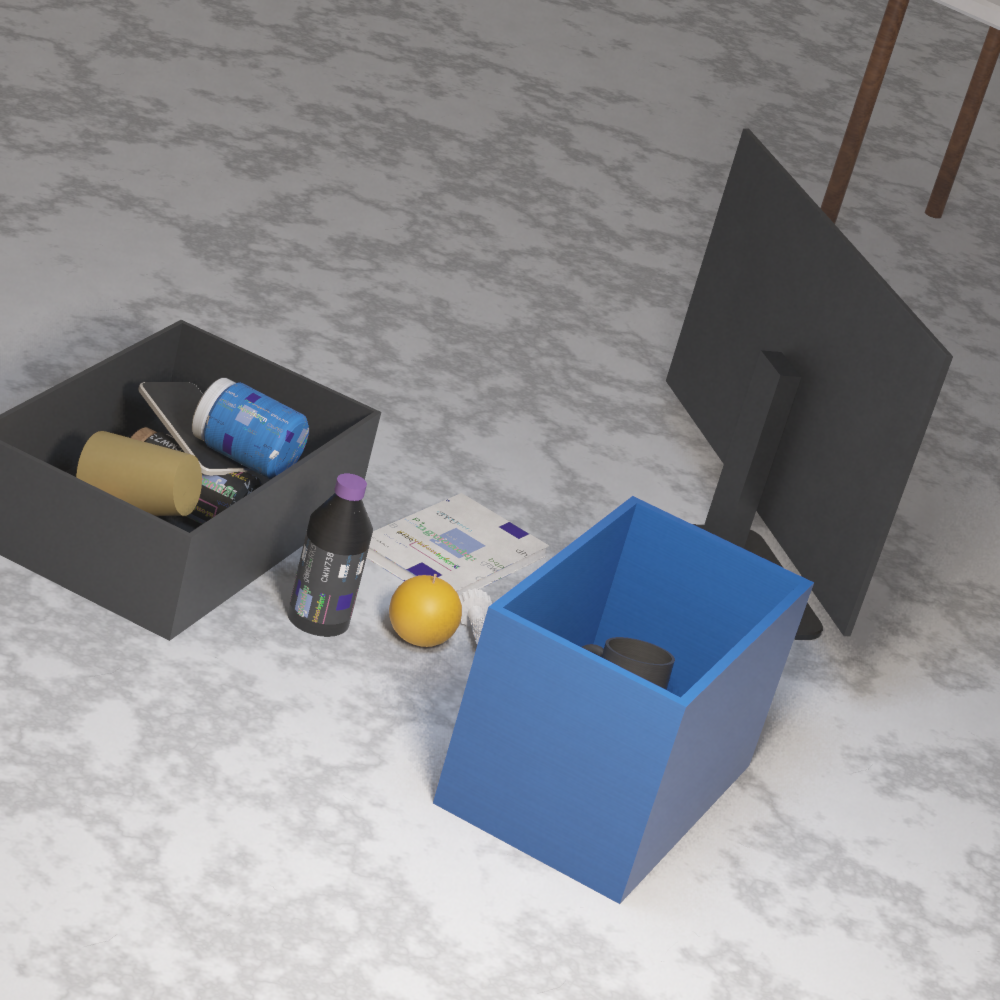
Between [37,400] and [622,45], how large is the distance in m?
2.051

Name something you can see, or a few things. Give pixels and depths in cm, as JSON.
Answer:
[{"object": "book", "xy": [455, 545], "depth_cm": 273.5}, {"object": "bottle", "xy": [332, 561], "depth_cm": 250.1}]

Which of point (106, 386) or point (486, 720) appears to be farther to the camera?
point (106, 386)

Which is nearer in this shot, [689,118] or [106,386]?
[106,386]

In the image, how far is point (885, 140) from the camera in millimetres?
4284

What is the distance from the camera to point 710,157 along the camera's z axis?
4.008 meters

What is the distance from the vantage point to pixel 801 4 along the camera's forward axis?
4.856 m

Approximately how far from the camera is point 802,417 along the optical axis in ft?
8.774

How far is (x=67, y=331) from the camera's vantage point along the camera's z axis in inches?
117.24

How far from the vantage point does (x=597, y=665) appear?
7.240 feet

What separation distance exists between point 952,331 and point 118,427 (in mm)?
1380

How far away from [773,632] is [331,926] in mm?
506

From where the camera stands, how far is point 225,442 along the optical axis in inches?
102.69

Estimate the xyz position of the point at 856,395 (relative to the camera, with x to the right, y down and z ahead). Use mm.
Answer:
(362, -106, 2571)

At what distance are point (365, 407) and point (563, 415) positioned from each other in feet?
1.415

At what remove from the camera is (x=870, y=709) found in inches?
105.41

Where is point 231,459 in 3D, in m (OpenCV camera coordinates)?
(-0.281, -0.042, 2.650)

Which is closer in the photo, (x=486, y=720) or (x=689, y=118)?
(x=486, y=720)
